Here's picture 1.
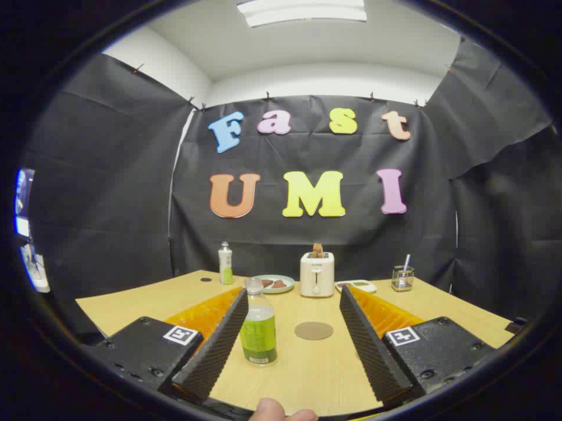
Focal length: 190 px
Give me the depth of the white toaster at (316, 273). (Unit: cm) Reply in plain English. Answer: The depth is 59.4 cm.
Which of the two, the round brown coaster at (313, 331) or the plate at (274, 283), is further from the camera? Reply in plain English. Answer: It's the plate.
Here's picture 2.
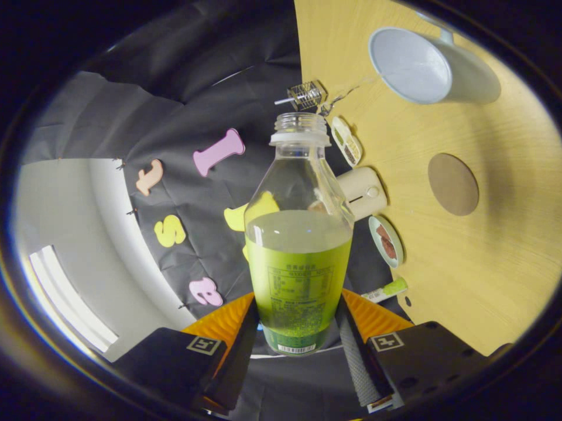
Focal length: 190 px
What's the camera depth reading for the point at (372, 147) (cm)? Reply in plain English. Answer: It's about 48.0 cm away.
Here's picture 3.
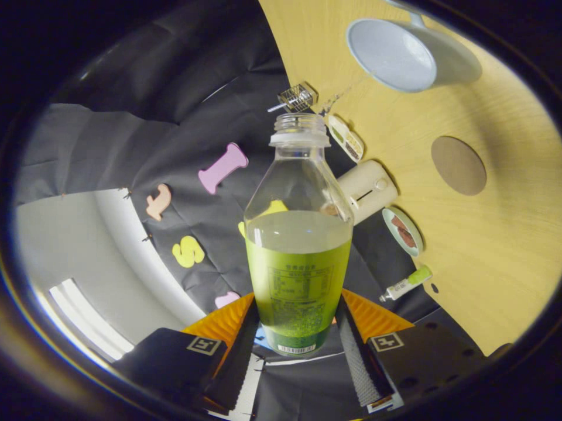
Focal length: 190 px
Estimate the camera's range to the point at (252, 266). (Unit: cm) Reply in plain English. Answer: 9.9 cm.
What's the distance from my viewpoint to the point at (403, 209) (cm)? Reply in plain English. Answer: Its depth is about 58.4 cm.
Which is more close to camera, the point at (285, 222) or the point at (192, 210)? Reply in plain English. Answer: Pretty sure it's the point at (285, 222).
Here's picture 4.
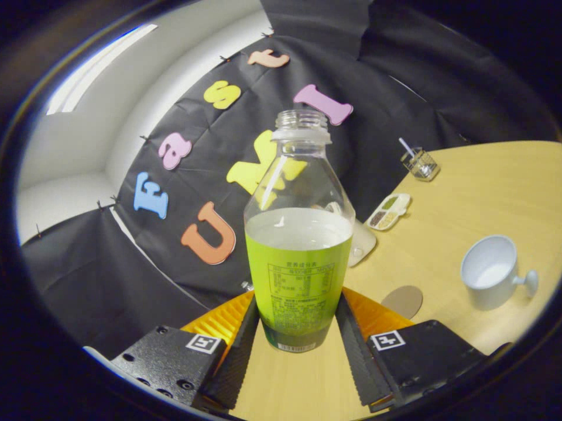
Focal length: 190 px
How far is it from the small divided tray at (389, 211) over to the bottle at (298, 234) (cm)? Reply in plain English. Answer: Somewhere around 57.2 cm.
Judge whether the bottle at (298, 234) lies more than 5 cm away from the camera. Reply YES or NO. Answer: YES
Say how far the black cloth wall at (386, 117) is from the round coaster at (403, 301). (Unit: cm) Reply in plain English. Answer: It comes to 83.5 cm.
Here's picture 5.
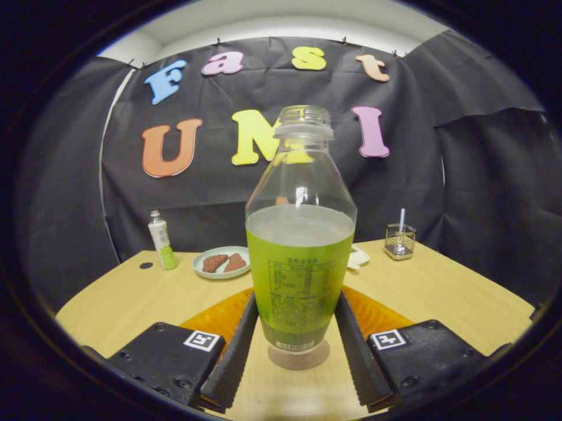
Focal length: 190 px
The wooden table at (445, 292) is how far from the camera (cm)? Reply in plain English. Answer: Depth: 24.8 cm.
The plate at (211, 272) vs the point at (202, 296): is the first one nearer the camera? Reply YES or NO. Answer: NO
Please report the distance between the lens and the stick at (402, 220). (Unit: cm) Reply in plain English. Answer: Approximately 50.3 cm.
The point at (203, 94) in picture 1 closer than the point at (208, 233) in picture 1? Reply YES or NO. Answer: NO
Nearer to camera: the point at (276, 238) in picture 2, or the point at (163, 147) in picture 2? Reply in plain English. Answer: The point at (276, 238) in picture 2, I think.
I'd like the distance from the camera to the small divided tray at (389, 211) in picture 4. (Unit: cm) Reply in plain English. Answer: Depth: 54.2 cm.
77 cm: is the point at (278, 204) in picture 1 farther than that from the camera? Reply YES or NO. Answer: YES
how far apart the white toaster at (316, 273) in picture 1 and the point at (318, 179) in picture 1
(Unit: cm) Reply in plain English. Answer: They're about 57.3 cm apart.
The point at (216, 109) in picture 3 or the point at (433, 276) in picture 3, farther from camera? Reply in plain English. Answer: That would be the point at (216, 109) in picture 3.
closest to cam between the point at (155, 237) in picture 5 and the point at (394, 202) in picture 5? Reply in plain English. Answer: The point at (155, 237) in picture 5 is in front.
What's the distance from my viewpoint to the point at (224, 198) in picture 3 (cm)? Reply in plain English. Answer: The point at (224, 198) in picture 3 sits about 85.4 cm away.
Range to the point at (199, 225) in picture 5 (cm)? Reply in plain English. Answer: Depth: 69.4 cm.
